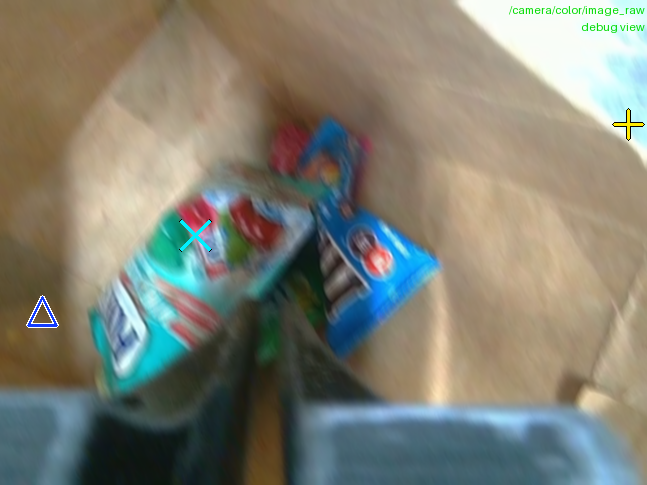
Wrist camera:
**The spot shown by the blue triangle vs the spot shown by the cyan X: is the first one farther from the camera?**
Yes

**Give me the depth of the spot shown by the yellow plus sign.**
Approximately 295 mm

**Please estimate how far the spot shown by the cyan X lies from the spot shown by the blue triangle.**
Approximately 141 mm

